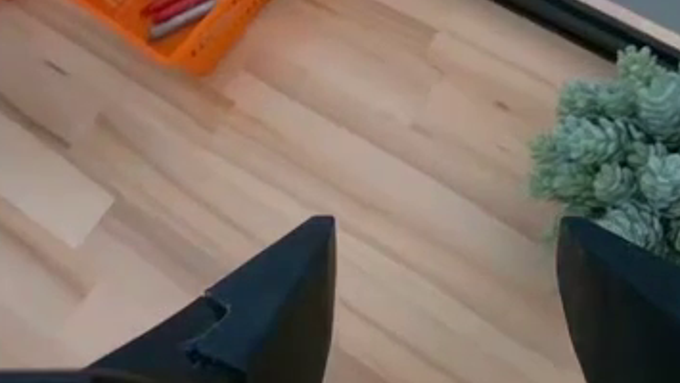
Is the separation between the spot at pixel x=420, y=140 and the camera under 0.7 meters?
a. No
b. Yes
b. Yes
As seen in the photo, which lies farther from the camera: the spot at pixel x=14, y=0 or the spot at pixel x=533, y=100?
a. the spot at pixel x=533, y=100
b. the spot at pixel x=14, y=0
b. the spot at pixel x=14, y=0
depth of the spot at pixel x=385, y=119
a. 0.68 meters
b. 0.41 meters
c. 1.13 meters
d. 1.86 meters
b. 0.41 meters
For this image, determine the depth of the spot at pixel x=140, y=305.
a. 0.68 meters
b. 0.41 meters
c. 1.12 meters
b. 0.41 meters
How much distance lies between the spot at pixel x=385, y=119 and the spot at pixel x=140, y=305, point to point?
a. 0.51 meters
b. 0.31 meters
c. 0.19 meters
c. 0.19 meters
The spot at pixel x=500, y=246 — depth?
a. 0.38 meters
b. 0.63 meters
a. 0.38 meters
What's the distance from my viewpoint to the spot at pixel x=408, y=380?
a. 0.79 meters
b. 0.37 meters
b. 0.37 meters
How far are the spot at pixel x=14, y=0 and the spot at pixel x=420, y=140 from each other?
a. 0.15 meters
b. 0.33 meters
b. 0.33 meters
